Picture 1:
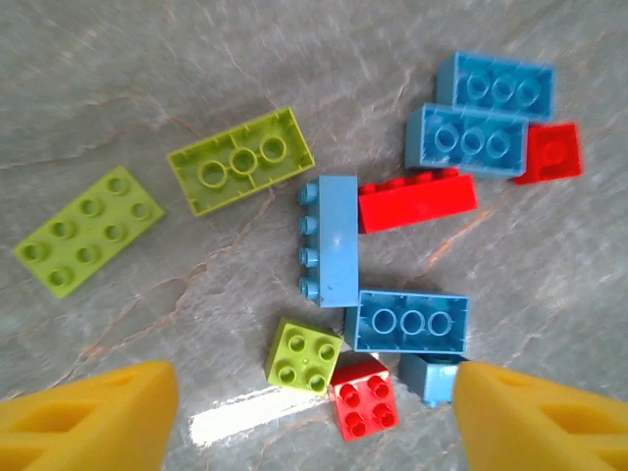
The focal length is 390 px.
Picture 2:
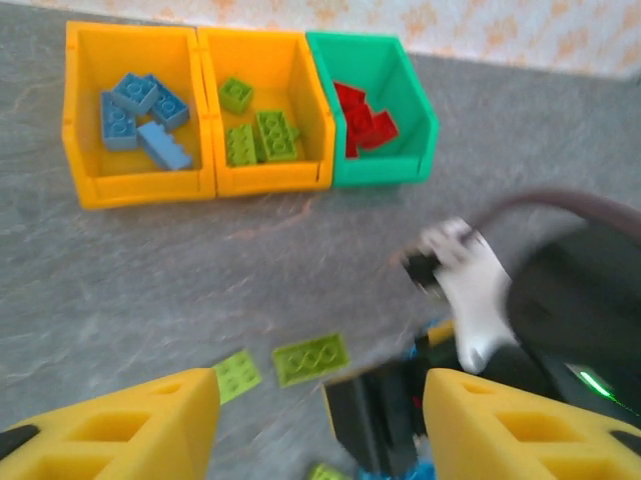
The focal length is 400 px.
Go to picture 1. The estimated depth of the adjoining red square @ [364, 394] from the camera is 20.2 centimetres.
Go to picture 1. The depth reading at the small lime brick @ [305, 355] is 19.5 centimetres.
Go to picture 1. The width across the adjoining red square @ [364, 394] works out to 3.2 centimetres.
